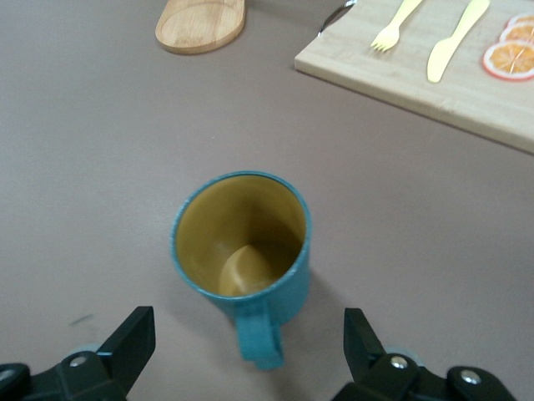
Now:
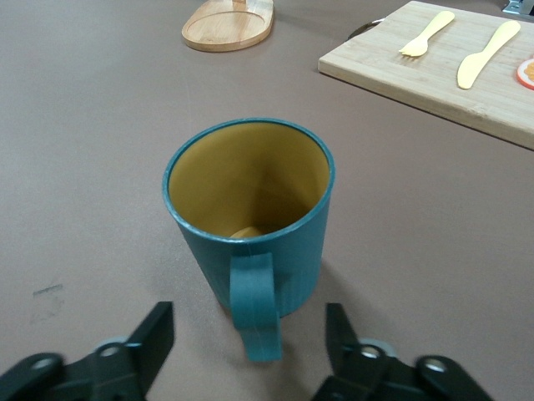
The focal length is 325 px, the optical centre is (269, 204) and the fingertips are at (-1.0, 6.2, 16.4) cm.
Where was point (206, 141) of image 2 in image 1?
[199, 199]
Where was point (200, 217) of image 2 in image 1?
[203, 254]
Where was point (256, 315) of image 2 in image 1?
[258, 351]
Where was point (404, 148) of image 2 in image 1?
[379, 149]
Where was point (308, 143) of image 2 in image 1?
[285, 190]
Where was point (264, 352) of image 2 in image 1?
[269, 365]
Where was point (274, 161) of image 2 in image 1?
[258, 201]
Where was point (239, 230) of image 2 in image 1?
[237, 249]
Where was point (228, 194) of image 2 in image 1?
[224, 227]
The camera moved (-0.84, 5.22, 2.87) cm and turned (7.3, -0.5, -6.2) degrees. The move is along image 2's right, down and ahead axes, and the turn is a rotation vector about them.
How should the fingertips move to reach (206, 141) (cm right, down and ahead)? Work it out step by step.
In image 1: (199, 199)
Lens distortion: small
Corrected for the turn = (199, 199) rotated by (-7.3, 0.5, 6.2) degrees = (200, 233)
Parallax in y = 233 - 141 = 92 px
Pixels from centre = 233 - 204 = 29 px
Depth = (focal length * move down - pixels from centre * move ahead) / parallax = (325 * 5.22 - 29 * 2.87) / 92 = (1696.5 - 83.23) / 92 = 1613.27 / 92 = 17.5 cm
Right of the camera = (x - centre x) * depth / focal length = (206 - 269) * 17.5 / 325 = -3.4 cm
Down from the camera = (y - centre y) * depth / focal length = (141 - 204) * 17.5 / 325 = -3.4 cm
Offset = (right, down, depth) - fingertips = (-3.4, -3.4, 17.5) - (-1.0, 6.2, 16.4) = (-2.4, -9.6, 1.1) cm
Between the fingers? no
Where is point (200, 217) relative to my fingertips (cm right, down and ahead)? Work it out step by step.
In image 1: (203, 254)
Lens distortion: small
Corrected for the turn = (203, 254) rotated by (-7.3, 0.5, 6.2) degrees = (197, 290)
Parallax in y = 290 - 217 = 73 px
Pixels from centre = 290 - 204 = 86 px
Depth = (focal length * move down - pixels from centre * move ahead) / parallax = (325 * 5.22 - 86 * 2.87) / 73 = (1696.5 - 246.82) / 73 = 1449.68 / 73 = 19.9 cm
Right of the camera = (x - centre x) * depth / focal length = (200 - 269) * 19.9 / 325 = -4.2 cm
Down from the camera = (y - centre y) * depth / focal length = (217 - 204) * 19.9 / 325 = 0.8 cm
Offset = (right, down, depth) - fingertips = (-4.2, 0.8, 19.9) - (-1.0, 6.2, 16.4) = (-3.2, -5.4, 3.5) cm
Between the fingers? no
